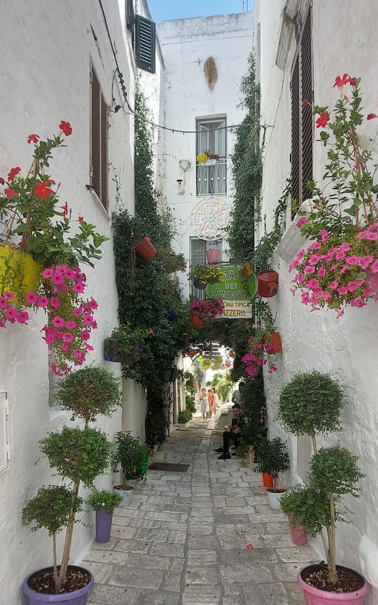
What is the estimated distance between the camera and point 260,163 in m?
9.48

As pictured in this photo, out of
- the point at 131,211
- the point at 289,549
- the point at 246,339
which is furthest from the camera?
the point at 246,339

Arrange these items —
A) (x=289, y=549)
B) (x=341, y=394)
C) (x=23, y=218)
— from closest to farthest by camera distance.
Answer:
(x=23, y=218) < (x=341, y=394) < (x=289, y=549)

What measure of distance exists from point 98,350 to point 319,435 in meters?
2.86

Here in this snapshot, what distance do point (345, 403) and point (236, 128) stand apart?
1006 cm

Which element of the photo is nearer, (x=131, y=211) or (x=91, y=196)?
(x=91, y=196)

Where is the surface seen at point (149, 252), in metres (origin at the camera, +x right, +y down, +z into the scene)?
(-0.65, -0.81, 6.71)

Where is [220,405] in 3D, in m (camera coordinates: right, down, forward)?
(1.85, 6.09, 23.89)

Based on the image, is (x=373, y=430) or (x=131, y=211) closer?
(x=373, y=430)

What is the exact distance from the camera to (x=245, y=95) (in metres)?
11.5

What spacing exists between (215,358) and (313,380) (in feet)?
60.5

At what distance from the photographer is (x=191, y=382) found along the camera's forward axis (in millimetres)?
20687

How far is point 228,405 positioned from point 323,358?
21.0 metres

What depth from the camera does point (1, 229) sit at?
2649 millimetres

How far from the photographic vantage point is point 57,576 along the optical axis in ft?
9.65

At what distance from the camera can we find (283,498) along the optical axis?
3.05m

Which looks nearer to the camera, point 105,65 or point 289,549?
point 289,549

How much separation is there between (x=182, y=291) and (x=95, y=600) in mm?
8457

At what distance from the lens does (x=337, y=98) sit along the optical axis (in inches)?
140

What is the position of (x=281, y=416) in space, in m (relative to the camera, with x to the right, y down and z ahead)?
(0.80, 0.99, 3.48)

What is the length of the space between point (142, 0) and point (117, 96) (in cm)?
422

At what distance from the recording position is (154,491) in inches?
260

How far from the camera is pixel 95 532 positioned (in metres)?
4.63
